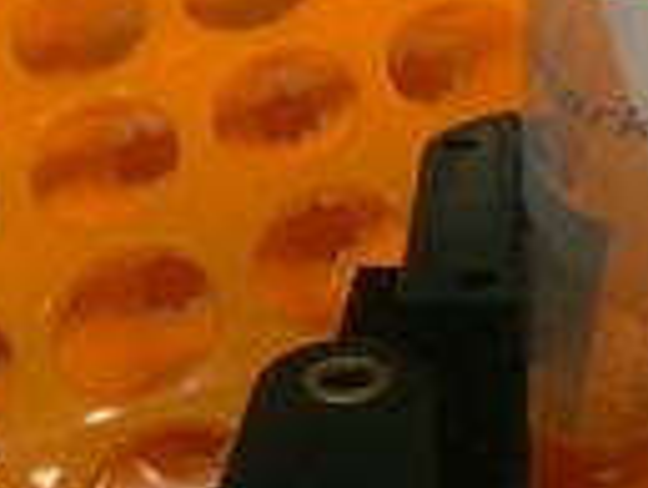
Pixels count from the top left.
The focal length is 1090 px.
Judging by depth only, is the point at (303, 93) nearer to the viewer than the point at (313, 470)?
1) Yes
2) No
2)
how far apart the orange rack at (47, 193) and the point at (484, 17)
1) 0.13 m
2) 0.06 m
2)
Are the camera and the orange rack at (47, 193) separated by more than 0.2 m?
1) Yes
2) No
2)
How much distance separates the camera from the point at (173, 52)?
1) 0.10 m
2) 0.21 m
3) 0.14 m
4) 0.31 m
3)
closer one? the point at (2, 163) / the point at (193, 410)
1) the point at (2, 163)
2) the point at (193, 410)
2)
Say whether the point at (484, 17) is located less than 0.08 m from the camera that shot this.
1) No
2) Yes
1)
